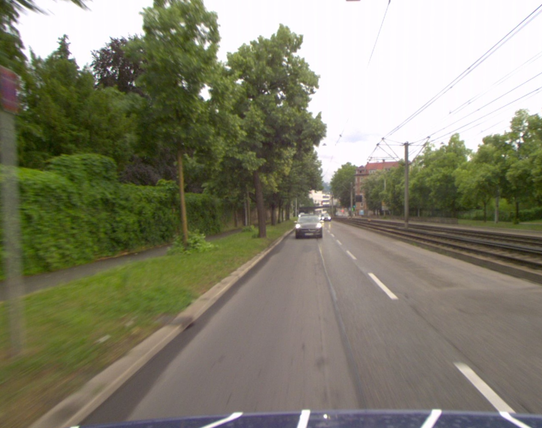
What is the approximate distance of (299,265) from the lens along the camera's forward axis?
12414 millimetres

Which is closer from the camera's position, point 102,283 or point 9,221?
point 102,283

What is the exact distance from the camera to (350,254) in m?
15.1

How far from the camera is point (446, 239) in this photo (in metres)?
19.7

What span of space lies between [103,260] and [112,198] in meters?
2.44

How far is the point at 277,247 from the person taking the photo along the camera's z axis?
18.8 m

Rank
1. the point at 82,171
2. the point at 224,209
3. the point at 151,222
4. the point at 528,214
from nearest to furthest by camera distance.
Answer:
the point at 82,171 → the point at 151,222 → the point at 224,209 → the point at 528,214

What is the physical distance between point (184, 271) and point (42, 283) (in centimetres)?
332

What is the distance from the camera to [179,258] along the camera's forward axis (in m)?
12.9

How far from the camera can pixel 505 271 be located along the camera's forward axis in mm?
8764

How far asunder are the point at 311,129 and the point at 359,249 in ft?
18.7

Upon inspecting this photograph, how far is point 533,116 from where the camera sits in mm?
35244

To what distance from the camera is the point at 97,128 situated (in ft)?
70.7

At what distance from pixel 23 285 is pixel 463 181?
46.4m

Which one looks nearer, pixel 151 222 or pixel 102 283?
pixel 102 283

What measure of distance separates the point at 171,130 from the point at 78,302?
766cm

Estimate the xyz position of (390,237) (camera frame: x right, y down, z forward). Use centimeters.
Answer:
(708, 141, 2195)

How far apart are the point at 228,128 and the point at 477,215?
50803mm

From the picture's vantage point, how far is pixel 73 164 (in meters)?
12.7

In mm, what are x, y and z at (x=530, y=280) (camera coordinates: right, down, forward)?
(5535, 1417, 7679)

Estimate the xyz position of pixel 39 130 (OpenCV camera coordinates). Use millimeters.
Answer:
(-10950, -3978, 19751)

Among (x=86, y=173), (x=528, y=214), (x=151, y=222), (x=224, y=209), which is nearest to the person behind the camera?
(x=86, y=173)

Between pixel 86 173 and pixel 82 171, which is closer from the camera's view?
pixel 82 171
